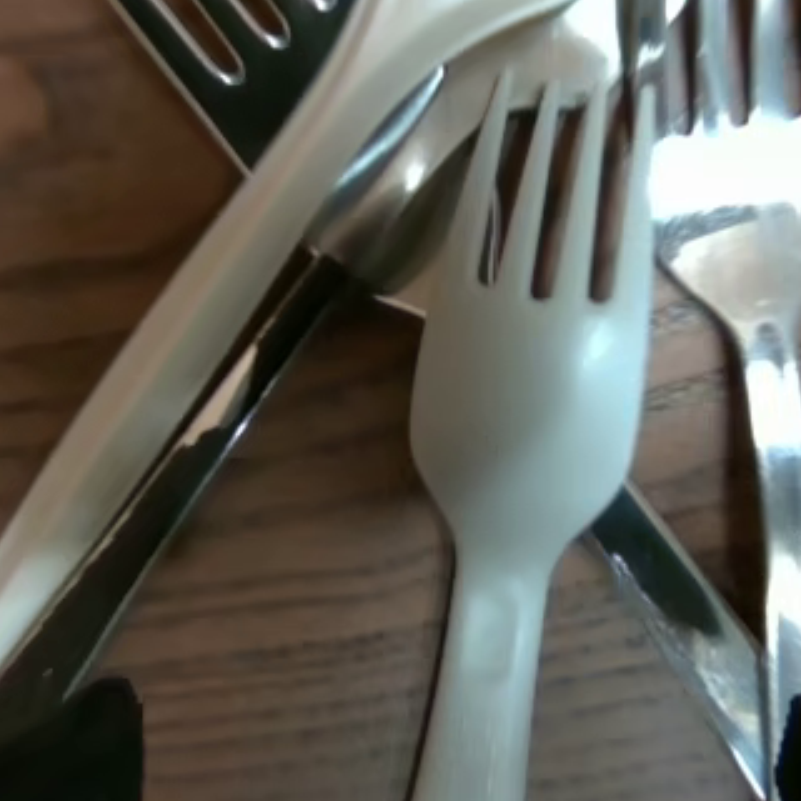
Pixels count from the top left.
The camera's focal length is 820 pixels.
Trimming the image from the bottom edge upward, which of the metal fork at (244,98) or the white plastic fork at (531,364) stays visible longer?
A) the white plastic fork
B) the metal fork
B
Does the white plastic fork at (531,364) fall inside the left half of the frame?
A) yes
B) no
B
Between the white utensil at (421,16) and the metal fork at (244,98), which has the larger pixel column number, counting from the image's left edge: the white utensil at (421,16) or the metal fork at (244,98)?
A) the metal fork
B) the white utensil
B
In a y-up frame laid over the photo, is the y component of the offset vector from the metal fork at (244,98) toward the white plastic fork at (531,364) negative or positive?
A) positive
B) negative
B
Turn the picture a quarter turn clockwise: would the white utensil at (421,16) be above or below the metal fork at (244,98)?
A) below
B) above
A
